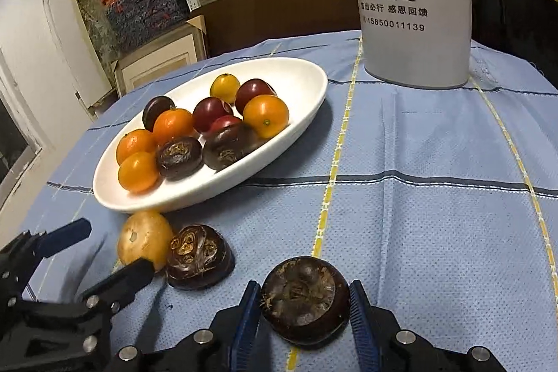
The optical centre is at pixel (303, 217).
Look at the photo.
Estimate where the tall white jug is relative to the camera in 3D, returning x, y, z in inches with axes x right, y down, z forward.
(3.8, -7.7, 7.8)
